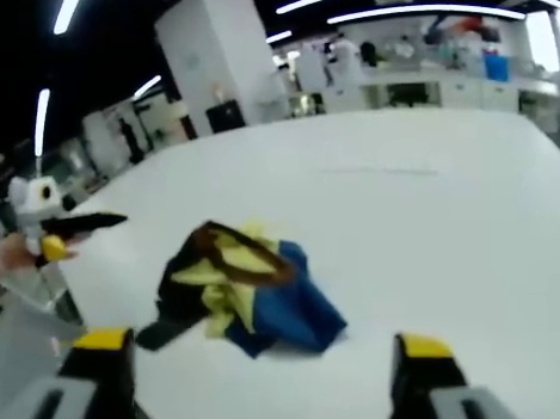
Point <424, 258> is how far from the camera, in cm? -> 28.4 centimeters, roughly.
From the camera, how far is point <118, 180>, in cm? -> Somewhere near 143.4 centimeters.
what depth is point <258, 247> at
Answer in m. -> Estimated at 0.307 meters.
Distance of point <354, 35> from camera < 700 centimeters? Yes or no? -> yes
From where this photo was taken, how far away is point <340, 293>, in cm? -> The depth is 28.4 centimeters.
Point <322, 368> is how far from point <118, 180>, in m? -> Close to 1.704 meters.
